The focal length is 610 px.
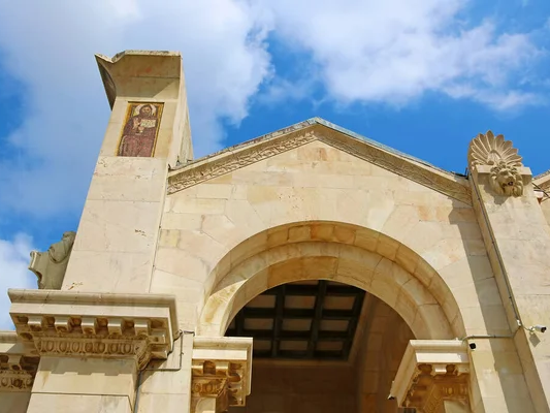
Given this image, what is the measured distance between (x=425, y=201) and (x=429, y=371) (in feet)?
12.5

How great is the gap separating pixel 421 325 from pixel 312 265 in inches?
102

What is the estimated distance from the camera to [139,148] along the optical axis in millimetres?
13364

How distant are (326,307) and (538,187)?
7.84 meters

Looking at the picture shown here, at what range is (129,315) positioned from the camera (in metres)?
9.71

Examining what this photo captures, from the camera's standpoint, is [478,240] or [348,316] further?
[348,316]

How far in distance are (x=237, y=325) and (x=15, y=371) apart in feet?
32.0

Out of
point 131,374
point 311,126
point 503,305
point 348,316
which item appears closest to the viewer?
point 131,374

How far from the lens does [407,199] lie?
13066mm

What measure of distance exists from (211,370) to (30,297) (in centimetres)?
324

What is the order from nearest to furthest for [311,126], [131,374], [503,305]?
[131,374], [503,305], [311,126]

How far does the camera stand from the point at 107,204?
477 inches

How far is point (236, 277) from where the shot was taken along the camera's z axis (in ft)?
40.7

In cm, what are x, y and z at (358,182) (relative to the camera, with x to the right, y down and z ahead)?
(183, -53, 1333)

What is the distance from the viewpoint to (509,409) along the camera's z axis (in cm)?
1003

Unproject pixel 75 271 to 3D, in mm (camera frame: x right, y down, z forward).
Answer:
(-3617, 1171, 11054)

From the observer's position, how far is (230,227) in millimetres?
12285

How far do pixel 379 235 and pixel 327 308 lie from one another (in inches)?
278

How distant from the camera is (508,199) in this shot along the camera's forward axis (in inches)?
499

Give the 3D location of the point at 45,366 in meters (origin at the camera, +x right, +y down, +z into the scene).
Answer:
(-3.63, 2.52, 9.64)

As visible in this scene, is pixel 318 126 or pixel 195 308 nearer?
pixel 195 308

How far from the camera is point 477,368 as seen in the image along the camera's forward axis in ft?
34.5

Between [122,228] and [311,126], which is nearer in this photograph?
[122,228]
